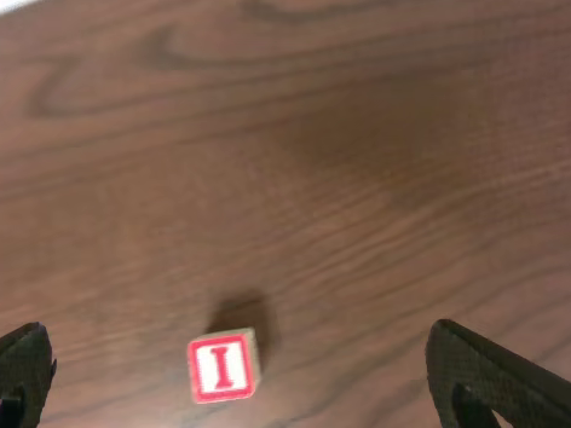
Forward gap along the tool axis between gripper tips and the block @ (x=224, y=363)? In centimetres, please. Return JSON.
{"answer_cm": 7.4}

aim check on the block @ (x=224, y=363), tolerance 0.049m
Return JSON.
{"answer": false}

